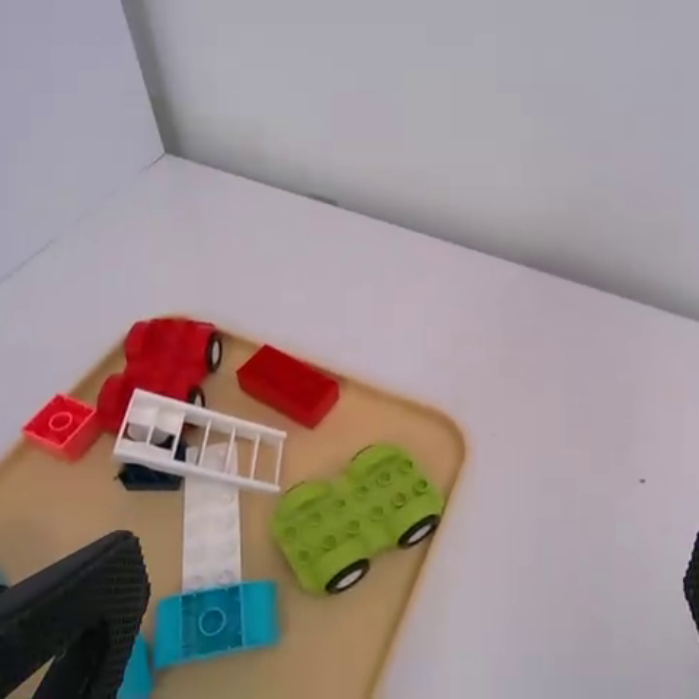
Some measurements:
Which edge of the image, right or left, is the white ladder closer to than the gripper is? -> left
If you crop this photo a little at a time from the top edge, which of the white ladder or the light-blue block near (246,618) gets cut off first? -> the white ladder
